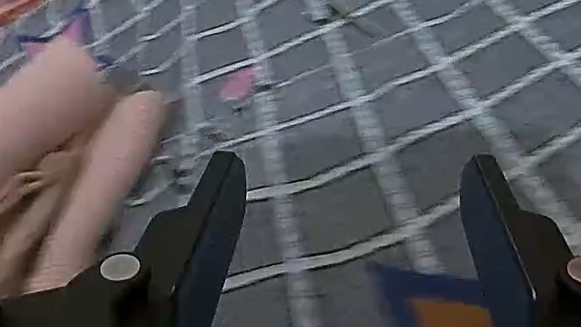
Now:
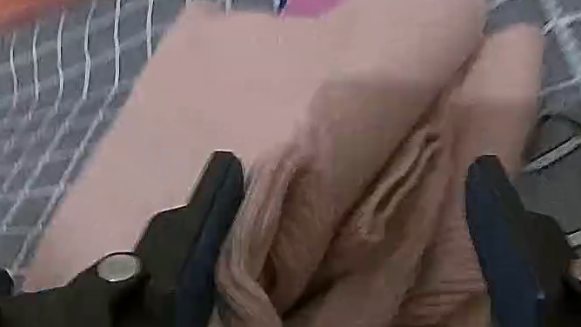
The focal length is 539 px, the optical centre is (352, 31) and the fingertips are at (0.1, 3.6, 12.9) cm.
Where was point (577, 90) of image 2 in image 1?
[179, 141]
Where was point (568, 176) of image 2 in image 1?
[151, 209]
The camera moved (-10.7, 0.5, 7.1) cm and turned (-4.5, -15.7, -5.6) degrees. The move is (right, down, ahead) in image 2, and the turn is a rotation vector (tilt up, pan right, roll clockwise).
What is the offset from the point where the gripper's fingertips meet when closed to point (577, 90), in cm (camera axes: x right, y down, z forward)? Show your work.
In image 1: (179, 141)
Lens distortion: too large to triangulate
Estimated depth ≈ 20.3 cm
Right of the camera ≈ 9.0 cm
Down from the camera ≈ 2.4 cm
From the fingertips = (right, down, depth) - fingertips = (9.0, 2.4, 20.3) - (0.1, 3.6, 12.9) = (8.9, -1.2, 7.4) cm
Between the fingers? no
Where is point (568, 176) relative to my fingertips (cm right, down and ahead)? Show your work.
In image 1: (151, 209)
Lens distortion: too large to triangulate
Estimated depth ≈ 17.0 cm
Right of the camera ≈ 7.4 cm
Down from the camera ≈ 5.0 cm
From the fingertips = (right, down, depth) - fingertips = (7.4, 5.0, 17.0) - (0.1, 3.6, 12.9) = (7.3, 1.4, 4.1) cm
Between the fingers? no
